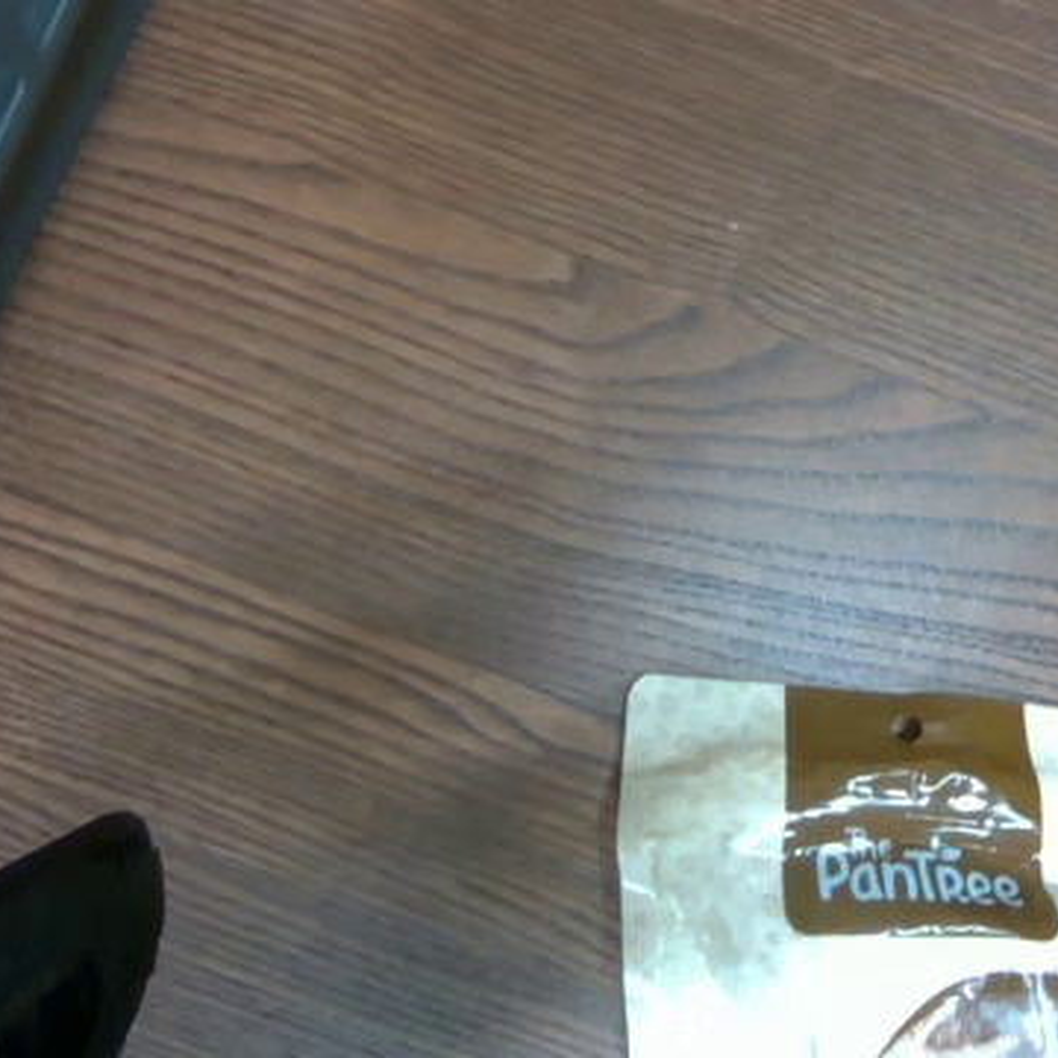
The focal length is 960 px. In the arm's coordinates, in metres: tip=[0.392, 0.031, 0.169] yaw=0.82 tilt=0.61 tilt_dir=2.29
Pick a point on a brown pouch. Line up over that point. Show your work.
Brown pouch: at (894, 853)
Going straight down, the gripper lands at: (596, 742)
Error right in the picture ≈ 0.077 m
Error up in the picture ≈ -0.025 m
Picture right, in the arm's axes = (cos(yaw), sin(yaw)) = (cos(0.82), sin(0.82)) = (0.682, 0.731)
Picture up, in the arm's axes = (-sin(yaw), cos(yaw)) = (-0.731, 0.682)
Move = error right × picture right + error up × picture up = 0.077 × (0.682, 0.731) + (-0.025) × (-0.731, 0.682) = (0.071, 0.039) m
Target = tip + move = (0.392, 0.031) + (0.071, 0.039) = (0.463, 0.070) m
Distance to move = √(0.071² + 0.039²) = 0.081 m
Already lined up (within 0.02 m)? 0.081 ≥ 0.02, so no
